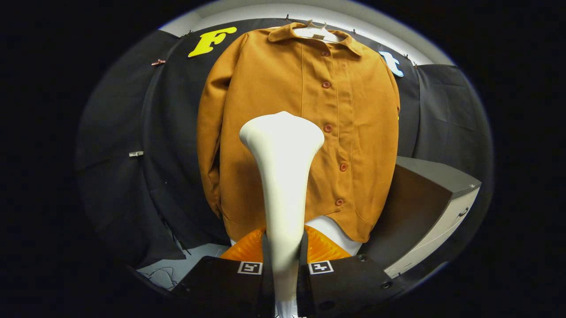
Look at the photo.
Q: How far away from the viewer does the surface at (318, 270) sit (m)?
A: about 0.058 m
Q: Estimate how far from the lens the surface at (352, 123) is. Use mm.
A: about 235 mm
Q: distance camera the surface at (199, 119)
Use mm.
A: about 219 mm
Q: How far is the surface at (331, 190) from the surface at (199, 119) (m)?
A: about 0.284 m
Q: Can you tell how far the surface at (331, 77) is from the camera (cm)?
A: about 21.6 cm
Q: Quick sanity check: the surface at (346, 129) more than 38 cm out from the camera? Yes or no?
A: no
